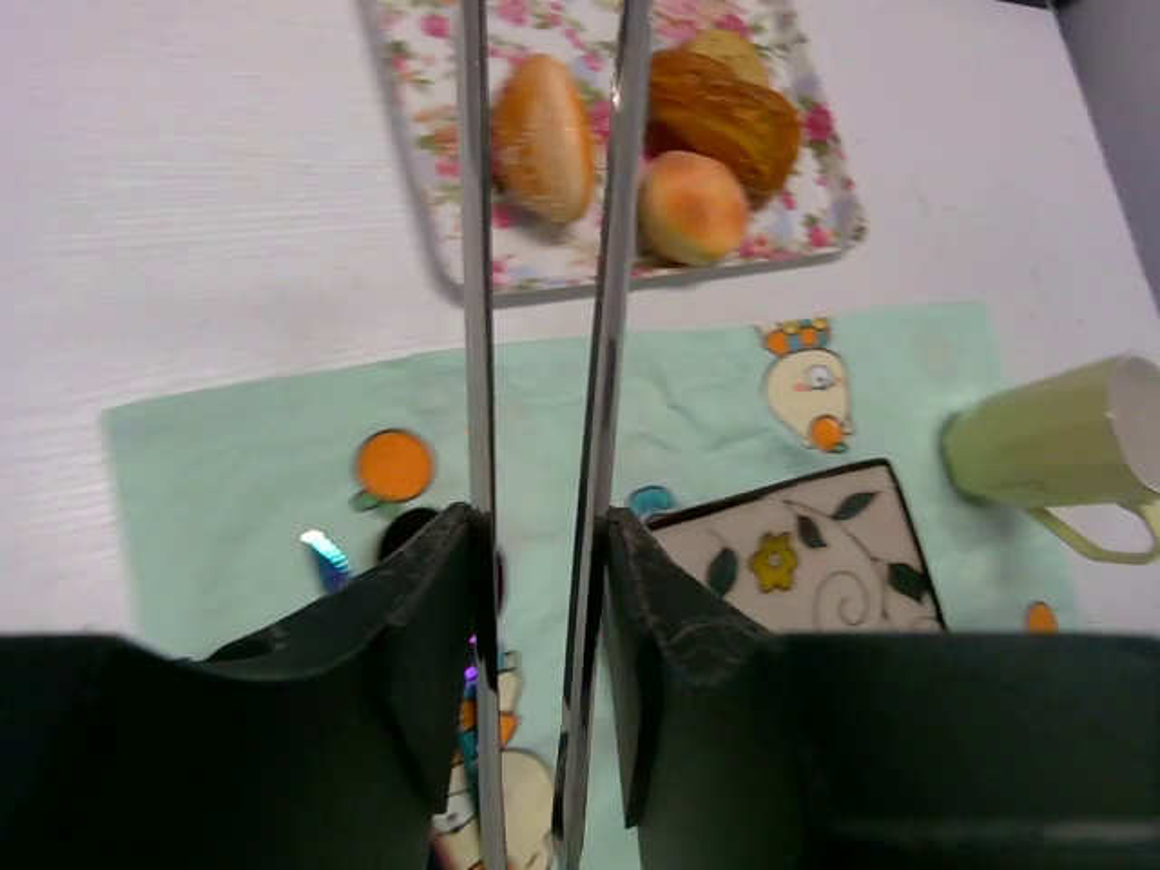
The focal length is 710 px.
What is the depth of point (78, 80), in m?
0.300
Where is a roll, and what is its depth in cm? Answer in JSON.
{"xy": [544, 136], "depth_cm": 33.2}
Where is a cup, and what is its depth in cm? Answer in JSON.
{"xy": [1061, 444], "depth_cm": 40.2}
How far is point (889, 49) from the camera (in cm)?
54.3
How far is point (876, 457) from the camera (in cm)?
45.0
